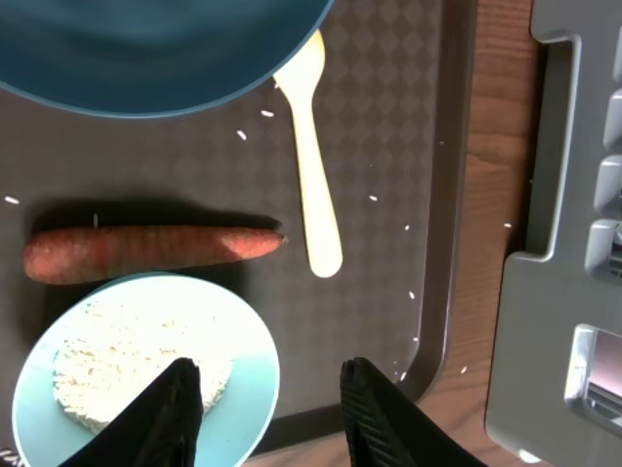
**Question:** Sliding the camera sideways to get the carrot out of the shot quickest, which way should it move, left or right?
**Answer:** Right

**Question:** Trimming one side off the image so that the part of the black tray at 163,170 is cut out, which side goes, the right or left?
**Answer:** Left

